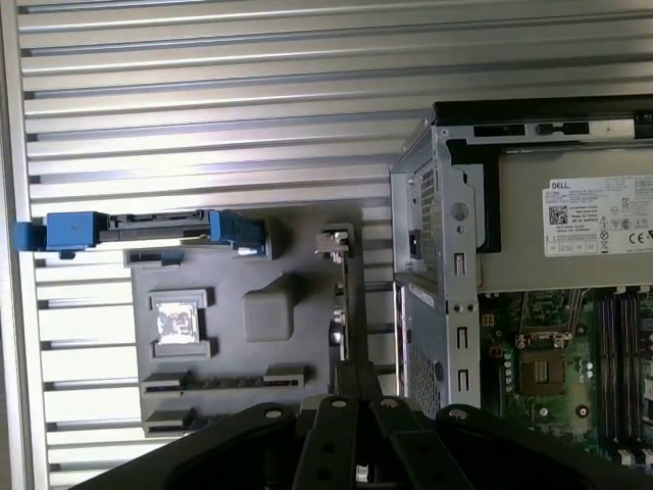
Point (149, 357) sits 37.0 cm from the camera.
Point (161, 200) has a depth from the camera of 37.9 cm.
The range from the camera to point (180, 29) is 37.6 cm.
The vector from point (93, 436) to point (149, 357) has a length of 10.2 cm.
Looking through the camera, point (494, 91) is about 37.1 cm away.
